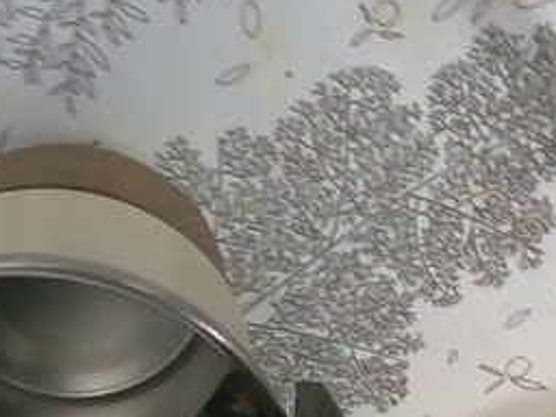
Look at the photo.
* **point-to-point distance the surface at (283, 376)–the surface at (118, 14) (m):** 0.095
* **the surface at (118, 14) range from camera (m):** 0.181
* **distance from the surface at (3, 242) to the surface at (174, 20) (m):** 0.078
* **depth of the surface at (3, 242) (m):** 0.121
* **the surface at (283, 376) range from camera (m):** 0.214
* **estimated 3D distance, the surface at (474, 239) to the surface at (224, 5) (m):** 0.082
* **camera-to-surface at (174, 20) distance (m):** 0.183
